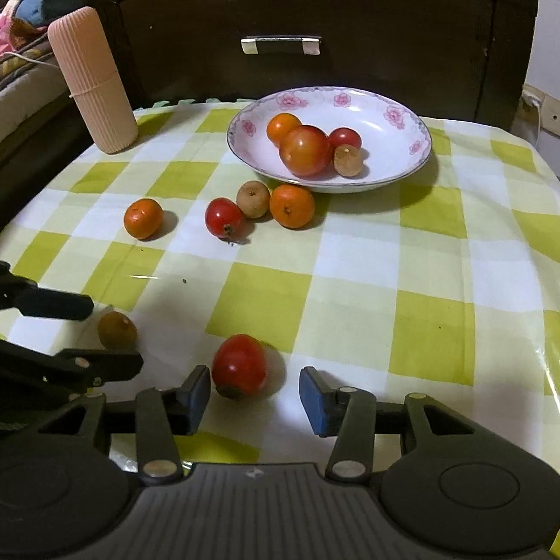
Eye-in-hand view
Query: If a banner gradually covered the image from the top down, which of the red tomato at (240, 372) or the pink ribbed cylinder at (94, 92) would be hidden first?
Result: The pink ribbed cylinder
Query: If I'm facing the camera, should I look to my right or left of the pink ribbed cylinder at (94, 92) to find the tan fruit at (254, 195)?
Result: Left
Query: To keep a tool well away from the pink ribbed cylinder at (94, 92), on which side of the tan fruit at (254, 195) should it wait, right or left in the image?
Result: Right
Query: Tapping the bowl at (396, 138) on its right edge sends it which way, toward the centre or away from the centre of the image?
Result: Toward the centre
